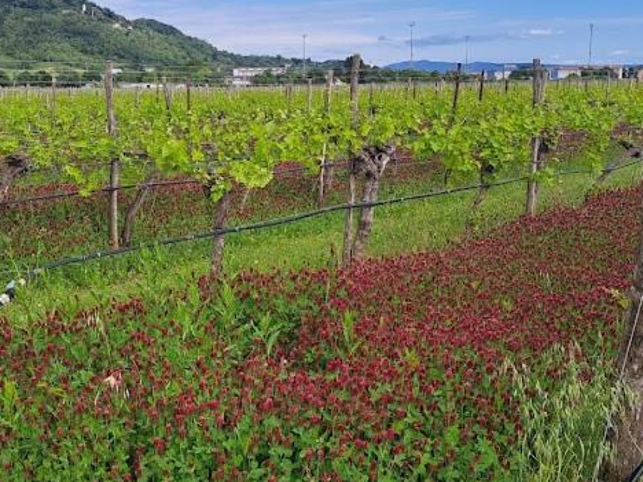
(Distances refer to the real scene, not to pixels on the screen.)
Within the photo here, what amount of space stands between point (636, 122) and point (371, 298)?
1192cm

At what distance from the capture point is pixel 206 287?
5.58 metres

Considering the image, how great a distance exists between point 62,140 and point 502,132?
6.86 m

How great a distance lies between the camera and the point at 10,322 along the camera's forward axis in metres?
5.08

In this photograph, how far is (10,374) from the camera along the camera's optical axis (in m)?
4.33

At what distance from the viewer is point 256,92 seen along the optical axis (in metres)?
39.2

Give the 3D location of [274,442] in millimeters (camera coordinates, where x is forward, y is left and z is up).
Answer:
(3654, 228, -949)

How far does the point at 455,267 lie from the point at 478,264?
1.08ft

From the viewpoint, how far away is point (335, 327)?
512cm

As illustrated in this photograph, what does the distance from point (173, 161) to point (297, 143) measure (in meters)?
1.60

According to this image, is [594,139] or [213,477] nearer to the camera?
[213,477]

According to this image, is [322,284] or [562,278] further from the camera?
[562,278]

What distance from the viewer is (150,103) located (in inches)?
786

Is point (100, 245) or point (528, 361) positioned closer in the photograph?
point (528, 361)

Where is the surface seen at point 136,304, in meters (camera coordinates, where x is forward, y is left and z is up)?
(5.13, 1.25, -0.43)

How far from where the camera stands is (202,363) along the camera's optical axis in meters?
4.34

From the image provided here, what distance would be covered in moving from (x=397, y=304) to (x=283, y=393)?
1.98 meters

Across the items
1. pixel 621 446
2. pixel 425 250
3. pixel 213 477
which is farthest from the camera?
pixel 425 250

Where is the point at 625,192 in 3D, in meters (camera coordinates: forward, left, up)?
(12.41, -4.68, 0.76)

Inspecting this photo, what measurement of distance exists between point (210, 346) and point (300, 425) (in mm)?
984

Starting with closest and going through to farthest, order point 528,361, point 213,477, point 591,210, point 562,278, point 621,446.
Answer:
point 213,477 < point 621,446 < point 528,361 < point 562,278 < point 591,210

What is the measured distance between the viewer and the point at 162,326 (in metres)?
4.85

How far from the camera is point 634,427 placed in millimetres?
4115
